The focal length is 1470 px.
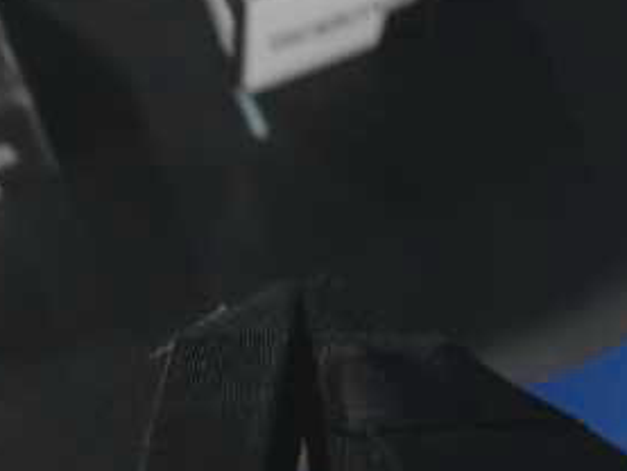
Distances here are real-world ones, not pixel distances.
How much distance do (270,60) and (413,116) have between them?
0.04 m

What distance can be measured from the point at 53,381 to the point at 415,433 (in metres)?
0.24

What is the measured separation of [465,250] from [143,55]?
0.293ft

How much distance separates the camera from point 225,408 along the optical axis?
0.11 meters

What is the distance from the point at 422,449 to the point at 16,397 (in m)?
0.24

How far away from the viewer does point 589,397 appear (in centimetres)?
38.1

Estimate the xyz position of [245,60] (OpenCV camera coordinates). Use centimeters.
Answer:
(-1.5, -3.9, 33.3)

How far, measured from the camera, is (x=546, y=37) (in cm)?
36.1

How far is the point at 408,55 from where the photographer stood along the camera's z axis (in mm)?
357

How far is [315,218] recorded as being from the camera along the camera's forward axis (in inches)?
13.60

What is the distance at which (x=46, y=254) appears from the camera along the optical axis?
0.34 meters

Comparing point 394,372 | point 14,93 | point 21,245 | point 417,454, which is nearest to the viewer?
point 417,454

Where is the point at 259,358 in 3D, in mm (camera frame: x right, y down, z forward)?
(-5, 11, 127)

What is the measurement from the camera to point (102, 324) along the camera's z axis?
33.5cm

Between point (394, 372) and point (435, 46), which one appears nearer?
point (394, 372)

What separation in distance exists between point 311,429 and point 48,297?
203mm

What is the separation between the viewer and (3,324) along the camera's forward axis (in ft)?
1.09

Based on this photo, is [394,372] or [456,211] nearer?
[394,372]

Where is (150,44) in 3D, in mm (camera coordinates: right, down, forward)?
(-39, -46, 354)

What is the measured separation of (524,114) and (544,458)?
10.32 inches

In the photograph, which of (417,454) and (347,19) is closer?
(417,454)

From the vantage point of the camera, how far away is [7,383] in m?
0.33

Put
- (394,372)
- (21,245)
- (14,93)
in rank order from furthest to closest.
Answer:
1. (21,245)
2. (14,93)
3. (394,372)
